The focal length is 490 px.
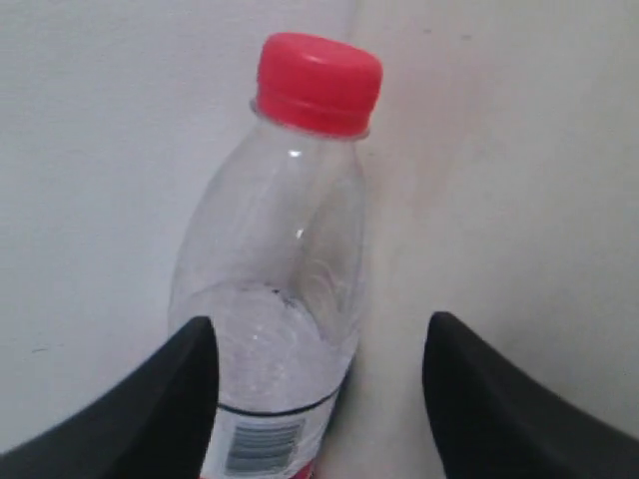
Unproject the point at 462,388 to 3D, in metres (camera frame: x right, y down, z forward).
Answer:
(0.027, 0.032, 0.094)

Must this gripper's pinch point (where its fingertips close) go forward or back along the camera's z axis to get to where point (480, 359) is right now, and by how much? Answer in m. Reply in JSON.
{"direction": "back", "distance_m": 0.028}

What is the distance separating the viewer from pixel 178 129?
17.6 centimetres

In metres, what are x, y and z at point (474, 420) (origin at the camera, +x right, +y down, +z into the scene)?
(0.028, 0.036, 0.088)

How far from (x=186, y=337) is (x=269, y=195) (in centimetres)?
8.0

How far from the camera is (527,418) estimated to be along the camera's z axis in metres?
0.074

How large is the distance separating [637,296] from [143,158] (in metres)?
0.153

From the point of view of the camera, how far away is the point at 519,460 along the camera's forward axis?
0.069 meters

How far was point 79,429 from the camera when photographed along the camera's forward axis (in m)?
0.073

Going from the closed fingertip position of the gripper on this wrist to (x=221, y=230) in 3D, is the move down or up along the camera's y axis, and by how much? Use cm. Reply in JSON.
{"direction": "up", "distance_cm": 3.0}

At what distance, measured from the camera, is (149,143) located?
17.5 cm

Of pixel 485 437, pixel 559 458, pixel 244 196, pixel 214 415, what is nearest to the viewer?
pixel 559 458

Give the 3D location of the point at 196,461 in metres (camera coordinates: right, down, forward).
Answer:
(-0.025, 0.050, 0.103)

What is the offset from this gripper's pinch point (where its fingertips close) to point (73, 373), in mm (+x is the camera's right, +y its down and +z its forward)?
(-104, 31, 89)

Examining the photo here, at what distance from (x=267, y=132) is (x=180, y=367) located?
10.5cm

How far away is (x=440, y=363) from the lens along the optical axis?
10.6cm

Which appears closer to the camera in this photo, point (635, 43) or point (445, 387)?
point (635, 43)

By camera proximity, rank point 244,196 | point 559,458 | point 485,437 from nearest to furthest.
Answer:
point 559,458, point 485,437, point 244,196

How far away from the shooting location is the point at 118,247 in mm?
191

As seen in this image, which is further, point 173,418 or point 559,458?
point 173,418

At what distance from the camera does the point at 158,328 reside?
21.9 cm

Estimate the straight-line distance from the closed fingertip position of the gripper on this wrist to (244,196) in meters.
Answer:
0.080

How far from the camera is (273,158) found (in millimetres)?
175

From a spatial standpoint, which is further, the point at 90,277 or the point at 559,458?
the point at 90,277

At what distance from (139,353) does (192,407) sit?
13.4 cm

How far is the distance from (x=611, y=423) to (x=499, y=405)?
2.9 cm
